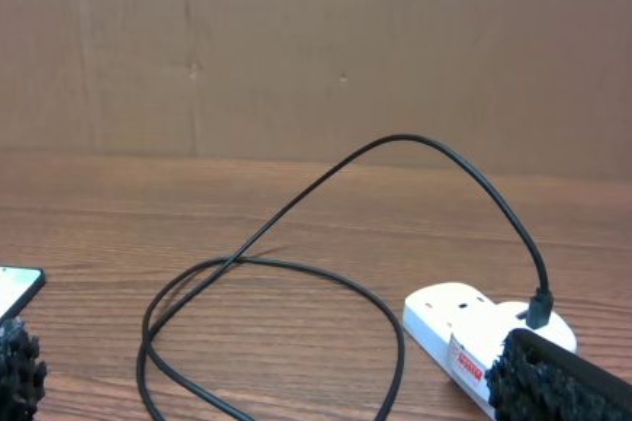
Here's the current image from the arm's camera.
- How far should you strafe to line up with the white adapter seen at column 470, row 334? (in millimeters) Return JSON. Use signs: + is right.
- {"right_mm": 117}
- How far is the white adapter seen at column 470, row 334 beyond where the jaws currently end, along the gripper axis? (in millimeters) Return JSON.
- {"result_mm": 147}
